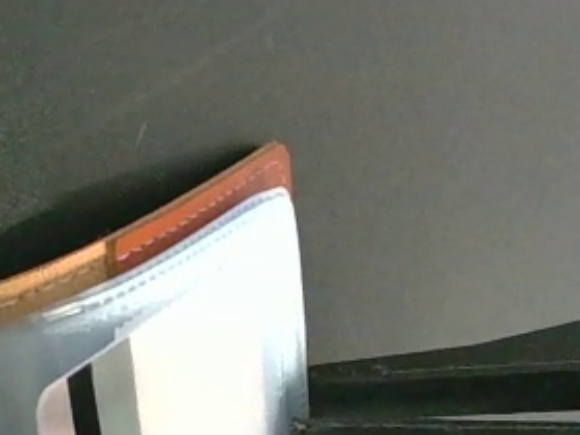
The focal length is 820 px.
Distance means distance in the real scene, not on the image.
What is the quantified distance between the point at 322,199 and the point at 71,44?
7.7cm

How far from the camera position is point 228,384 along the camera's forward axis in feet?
0.420

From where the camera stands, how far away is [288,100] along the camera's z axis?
161 millimetres

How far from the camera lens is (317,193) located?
17.3 cm

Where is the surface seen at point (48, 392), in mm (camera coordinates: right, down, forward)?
(-29, 21, 93)

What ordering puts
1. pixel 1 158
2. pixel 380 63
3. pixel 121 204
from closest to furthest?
pixel 1 158 < pixel 121 204 < pixel 380 63

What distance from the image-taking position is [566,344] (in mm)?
153

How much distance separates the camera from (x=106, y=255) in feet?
0.353

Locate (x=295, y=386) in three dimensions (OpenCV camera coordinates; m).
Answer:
(0.001, 0.031, 0.148)

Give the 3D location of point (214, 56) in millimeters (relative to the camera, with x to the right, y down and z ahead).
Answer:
(-13, -27, 139)

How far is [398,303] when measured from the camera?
8.42 inches

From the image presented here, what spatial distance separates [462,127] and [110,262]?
0.160m

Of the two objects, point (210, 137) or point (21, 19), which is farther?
point (210, 137)

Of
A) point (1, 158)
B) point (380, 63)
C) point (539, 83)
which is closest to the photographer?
point (1, 158)

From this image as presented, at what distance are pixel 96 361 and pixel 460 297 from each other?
172mm

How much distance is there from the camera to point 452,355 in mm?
153

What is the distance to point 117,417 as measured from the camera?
0.343 ft

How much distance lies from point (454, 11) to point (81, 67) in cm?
14.7

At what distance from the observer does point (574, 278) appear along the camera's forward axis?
1.281ft

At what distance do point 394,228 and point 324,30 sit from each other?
0.059 metres

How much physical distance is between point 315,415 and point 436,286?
88mm

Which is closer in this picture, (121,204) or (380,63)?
(121,204)

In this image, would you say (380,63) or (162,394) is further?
(380,63)
